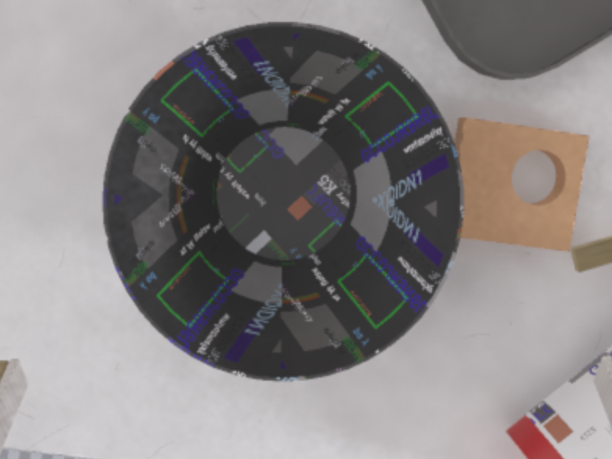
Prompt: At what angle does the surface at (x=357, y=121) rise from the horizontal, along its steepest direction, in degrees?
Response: 57

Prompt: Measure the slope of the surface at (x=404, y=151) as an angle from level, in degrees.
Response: 58

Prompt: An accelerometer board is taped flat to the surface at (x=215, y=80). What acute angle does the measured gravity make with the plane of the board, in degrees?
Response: 31

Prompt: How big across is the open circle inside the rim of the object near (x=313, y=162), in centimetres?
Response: 16

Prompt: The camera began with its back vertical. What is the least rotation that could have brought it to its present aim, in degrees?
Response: 82

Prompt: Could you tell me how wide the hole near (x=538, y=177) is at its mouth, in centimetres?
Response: 3

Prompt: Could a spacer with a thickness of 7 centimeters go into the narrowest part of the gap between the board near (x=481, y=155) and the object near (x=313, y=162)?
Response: No.

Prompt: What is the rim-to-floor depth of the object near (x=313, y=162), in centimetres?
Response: 7

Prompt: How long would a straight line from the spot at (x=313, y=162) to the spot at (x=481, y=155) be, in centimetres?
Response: 9

